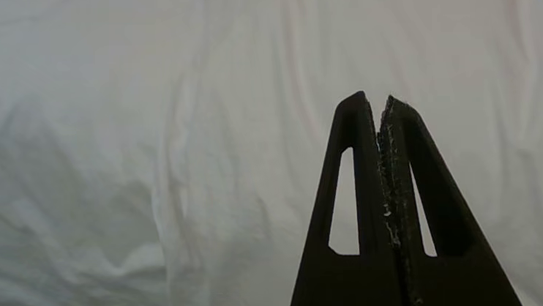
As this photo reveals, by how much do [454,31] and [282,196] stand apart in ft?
0.65

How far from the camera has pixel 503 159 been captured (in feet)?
1.08

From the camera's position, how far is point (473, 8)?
383 millimetres

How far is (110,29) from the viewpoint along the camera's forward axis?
1.687 feet

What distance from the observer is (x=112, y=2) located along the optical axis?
21.26 inches

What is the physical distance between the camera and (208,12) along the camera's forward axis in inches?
18.88

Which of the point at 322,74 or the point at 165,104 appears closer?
the point at 322,74

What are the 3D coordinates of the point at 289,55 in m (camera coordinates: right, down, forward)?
(0.017, -0.086, 0.412)

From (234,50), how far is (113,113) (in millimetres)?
132

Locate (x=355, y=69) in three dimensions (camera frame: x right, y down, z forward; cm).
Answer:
(7.0, -7.0, 38.4)

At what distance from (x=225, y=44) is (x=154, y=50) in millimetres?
88

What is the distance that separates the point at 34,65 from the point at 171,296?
265mm

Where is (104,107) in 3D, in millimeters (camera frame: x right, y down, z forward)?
(-155, -44, 474)

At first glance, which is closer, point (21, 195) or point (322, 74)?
point (322, 74)

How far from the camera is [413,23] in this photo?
38.7cm

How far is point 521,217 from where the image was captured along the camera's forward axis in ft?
1.07

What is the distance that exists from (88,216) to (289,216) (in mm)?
229

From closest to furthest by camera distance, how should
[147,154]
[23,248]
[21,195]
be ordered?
[147,154], [21,195], [23,248]

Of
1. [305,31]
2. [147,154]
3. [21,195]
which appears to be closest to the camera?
[305,31]

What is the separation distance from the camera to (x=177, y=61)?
471mm

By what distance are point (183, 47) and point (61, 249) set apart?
0.839ft

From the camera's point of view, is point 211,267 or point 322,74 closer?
point 322,74

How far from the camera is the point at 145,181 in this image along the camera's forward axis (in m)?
0.46
